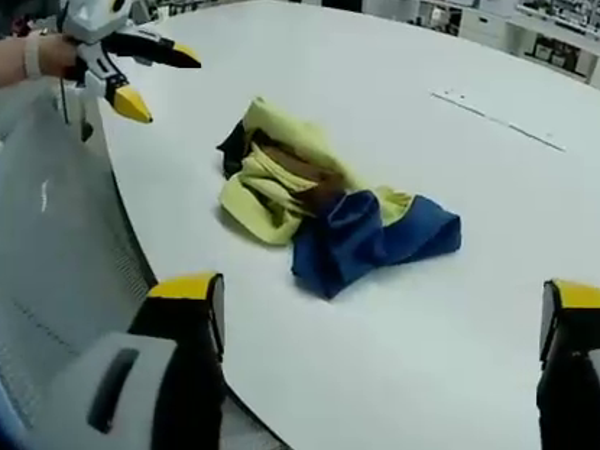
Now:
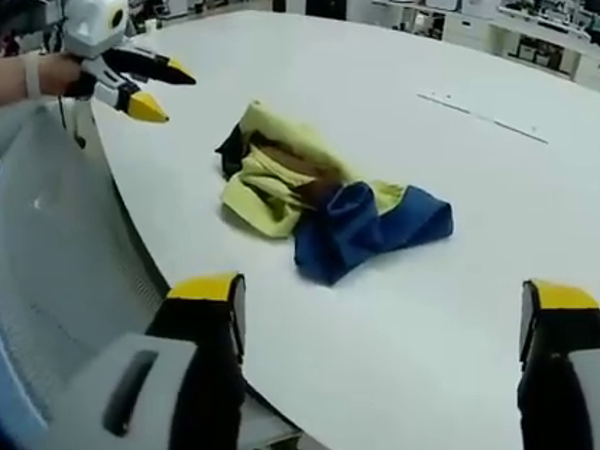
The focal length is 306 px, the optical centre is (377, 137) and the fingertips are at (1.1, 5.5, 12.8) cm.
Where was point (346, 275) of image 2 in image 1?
[344, 289]
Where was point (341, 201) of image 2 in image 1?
[344, 210]
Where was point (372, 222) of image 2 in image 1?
[375, 233]
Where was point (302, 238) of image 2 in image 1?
[302, 246]
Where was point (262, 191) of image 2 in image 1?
[261, 195]
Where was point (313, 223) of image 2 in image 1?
[312, 232]
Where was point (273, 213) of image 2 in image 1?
[273, 218]
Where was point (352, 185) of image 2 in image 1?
[356, 194]
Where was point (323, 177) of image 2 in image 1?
[326, 182]
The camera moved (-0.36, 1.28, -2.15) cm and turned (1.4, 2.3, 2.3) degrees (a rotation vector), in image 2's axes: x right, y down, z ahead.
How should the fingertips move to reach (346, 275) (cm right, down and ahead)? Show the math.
Match in image 1: (344, 289)
Lens distortion: too large to triangulate
Depth by eye ≈ 26.1 cm
Right of the camera ≈ -2.9 cm
Down from the camera ≈ 12.7 cm
From the fingertips = (right, down, depth) − fingertips = (-2.9, 12.7, 26.1) − (1.1, 5.5, 12.8) = (-4.0, 7.2, 13.3) cm
If I closed now, would that point be between the fingertips? no
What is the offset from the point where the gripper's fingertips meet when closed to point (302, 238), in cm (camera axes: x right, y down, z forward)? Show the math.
Match in image 1: (302, 246)
Lens distortion: too large to triangulate
Depth by eye ≈ 28.0 cm
Right of the camera ≈ -7.3 cm
Down from the camera ≈ 9.8 cm
From the fingertips = (right, down, depth) − fingertips = (-7.3, 9.8, 28.0) − (1.1, 5.5, 12.8) = (-8.4, 4.3, 15.2) cm
If I closed now, would that point be between the fingertips? no
